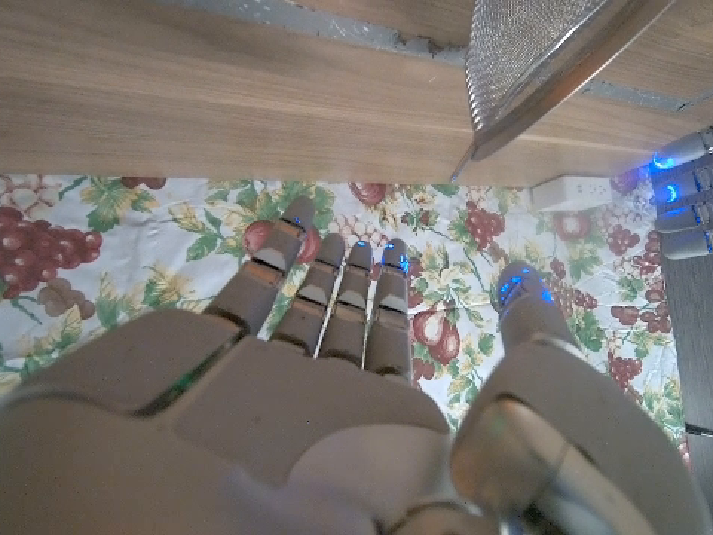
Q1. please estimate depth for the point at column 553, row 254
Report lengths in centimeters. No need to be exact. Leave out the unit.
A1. 62

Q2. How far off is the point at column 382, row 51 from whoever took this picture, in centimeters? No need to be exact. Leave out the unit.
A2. 24

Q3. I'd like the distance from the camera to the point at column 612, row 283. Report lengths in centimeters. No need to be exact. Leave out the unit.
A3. 65

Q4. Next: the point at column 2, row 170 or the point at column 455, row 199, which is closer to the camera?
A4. point at column 2, row 170

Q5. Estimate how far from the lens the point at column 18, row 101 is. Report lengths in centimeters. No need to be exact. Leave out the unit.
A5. 27

